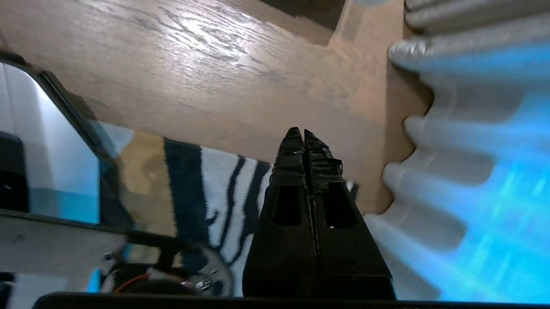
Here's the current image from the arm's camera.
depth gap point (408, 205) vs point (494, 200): 241mm.
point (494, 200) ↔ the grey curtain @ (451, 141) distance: 204mm.
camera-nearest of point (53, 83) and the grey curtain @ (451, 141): Point (53, 83).
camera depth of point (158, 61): 638mm.
